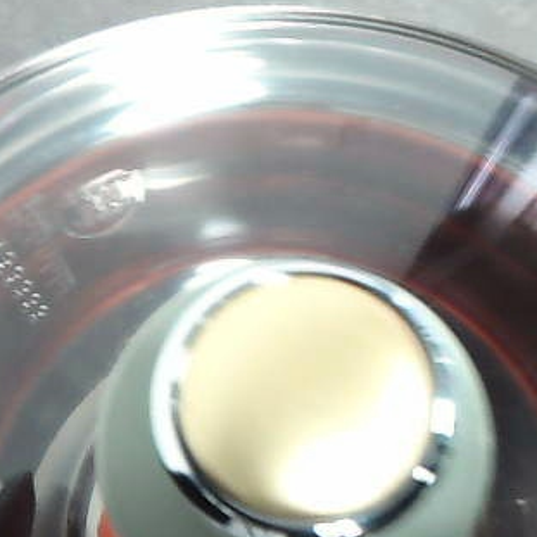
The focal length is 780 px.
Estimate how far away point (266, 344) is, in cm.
12.4
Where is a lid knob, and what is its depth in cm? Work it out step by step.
Pixel: (306, 437)
Endpoints: (176, 399), (430, 399)
Apparent span = 430 - 176 = 254 px
Actual span: about 3.9 cm
Distance from the camera = focal length * actual span / apparent span = 780 * 3.9 / 254 = 12.0 cm
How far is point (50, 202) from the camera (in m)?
0.199
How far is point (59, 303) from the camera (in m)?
0.215
